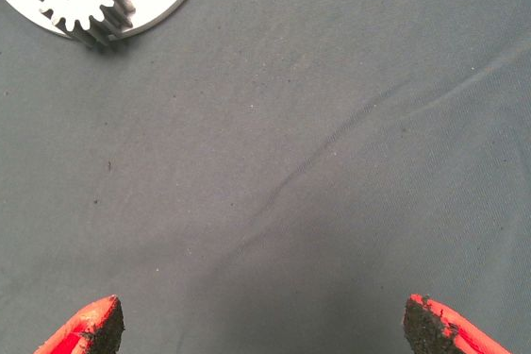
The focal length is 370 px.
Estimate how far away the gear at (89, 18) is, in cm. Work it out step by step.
True span ≈ 4.0 cm
Edge pixels: (49, 18), (129, 18)
Span in the image = 129 − 49 = 80 px
Depth = focal length × true span / span in the image = 370 × 4.0 / 80 = 18.5 cm
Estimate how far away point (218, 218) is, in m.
0.214
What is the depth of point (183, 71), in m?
0.204
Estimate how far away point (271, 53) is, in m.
0.201
